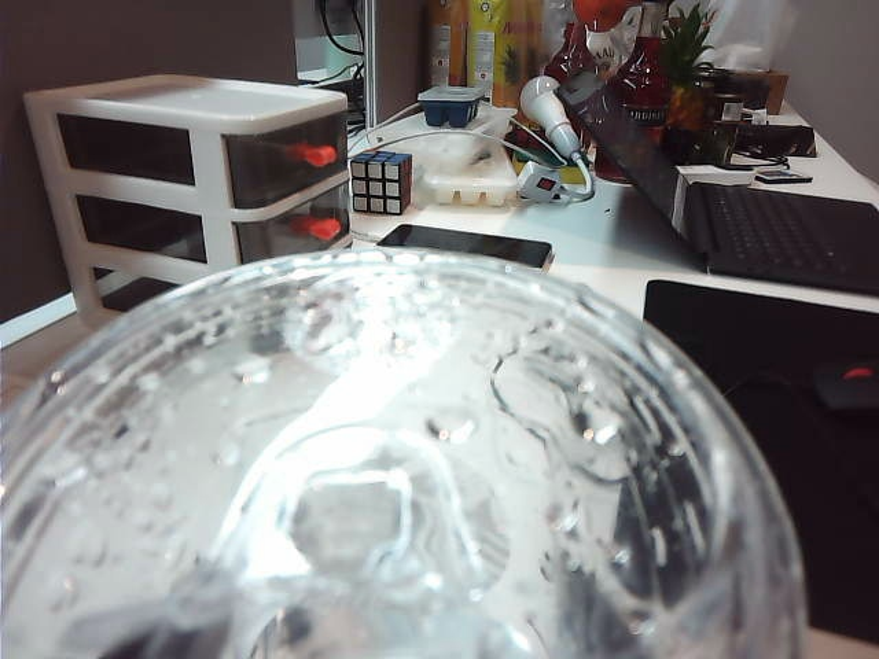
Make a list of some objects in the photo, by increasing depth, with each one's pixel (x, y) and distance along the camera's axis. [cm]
white plastic drawer unit: [154, 184]; 37.6 cm
black computer mouse: [842, 386]; 38.4 cm
black mouse pad: [764, 354]; 44.6 cm
black smartphone: [536, 254]; 58.8 cm
black laptop: [740, 231]; 65.6 cm
rubik's cube: [381, 180]; 69.1 cm
blue plastic container: [455, 106]; 75.6 cm
red glass bottle: [642, 84]; 83.5 cm
white light bulb: [537, 99]; 87.3 cm
pineapple: [686, 35]; 89.7 cm
black smartphone: [765, 176]; 90.7 cm
red glass bottle: [573, 56]; 97.9 cm

